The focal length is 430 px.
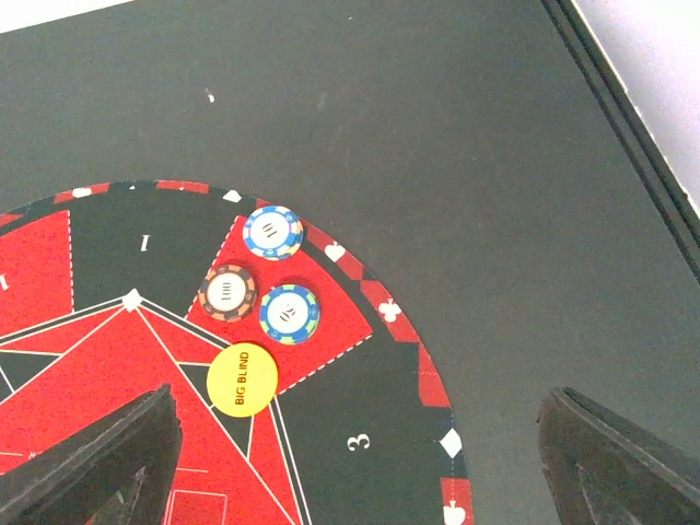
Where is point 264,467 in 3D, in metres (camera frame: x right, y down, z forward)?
(-0.052, 0.131, 0.274)

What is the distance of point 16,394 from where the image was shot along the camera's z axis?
0.30m

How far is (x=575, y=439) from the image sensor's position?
7.9 cm

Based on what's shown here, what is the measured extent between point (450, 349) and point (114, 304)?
246 mm

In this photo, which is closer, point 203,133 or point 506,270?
point 506,270

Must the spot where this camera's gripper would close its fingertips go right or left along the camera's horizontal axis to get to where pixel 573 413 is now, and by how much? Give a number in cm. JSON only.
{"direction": "right", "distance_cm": 4.0}

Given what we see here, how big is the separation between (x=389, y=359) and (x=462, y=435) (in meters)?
0.07

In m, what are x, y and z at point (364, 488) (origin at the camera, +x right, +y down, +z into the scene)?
(0.012, 0.140, 0.266)

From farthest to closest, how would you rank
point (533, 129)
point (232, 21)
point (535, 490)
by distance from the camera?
point (232, 21) > point (533, 129) > point (535, 490)

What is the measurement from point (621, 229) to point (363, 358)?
0.21 m

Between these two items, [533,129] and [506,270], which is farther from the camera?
[533,129]

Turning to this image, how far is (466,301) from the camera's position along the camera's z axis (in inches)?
11.88

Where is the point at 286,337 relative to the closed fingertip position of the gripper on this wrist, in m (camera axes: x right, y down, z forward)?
(-0.042, 0.016, 0.190)

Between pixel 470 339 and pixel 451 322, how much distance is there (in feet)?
0.06

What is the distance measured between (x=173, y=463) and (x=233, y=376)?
0.659ft

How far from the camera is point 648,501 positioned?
61 millimetres

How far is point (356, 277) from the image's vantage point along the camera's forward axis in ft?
1.02

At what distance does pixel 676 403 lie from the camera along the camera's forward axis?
10.80 inches

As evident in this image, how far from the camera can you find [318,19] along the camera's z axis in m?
0.39

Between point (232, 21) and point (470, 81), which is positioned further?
point (232, 21)

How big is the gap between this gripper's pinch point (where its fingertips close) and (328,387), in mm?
198

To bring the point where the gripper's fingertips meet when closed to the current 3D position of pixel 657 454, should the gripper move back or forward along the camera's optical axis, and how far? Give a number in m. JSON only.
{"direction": "back", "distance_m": 0.033}

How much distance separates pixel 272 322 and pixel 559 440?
22.4 cm

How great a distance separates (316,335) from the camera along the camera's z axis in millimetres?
299

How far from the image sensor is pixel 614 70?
40.4 cm

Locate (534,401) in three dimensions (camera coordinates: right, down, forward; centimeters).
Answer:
(12.4, 9.1, 27.9)

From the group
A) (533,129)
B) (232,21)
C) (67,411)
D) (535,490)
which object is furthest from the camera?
(232,21)
